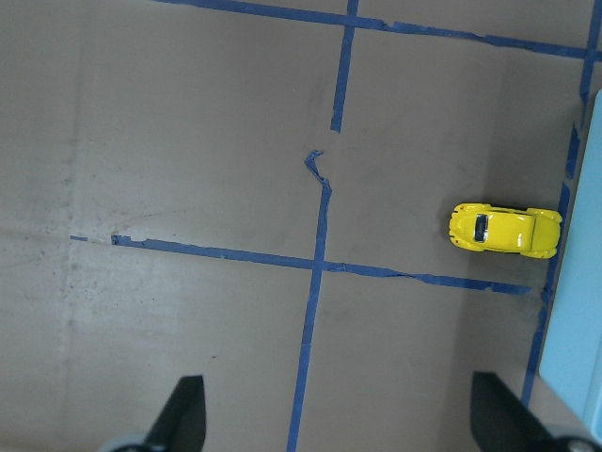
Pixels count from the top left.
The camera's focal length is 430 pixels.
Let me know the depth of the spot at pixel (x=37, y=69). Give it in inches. 16.5
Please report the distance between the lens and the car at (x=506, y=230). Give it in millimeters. 403
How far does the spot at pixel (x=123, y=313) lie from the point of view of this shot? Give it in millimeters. 446
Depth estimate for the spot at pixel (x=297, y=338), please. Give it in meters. 0.451
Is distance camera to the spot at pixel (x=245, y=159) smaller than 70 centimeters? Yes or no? Yes.
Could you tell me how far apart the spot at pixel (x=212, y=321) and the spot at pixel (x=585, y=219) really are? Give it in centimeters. 38.1
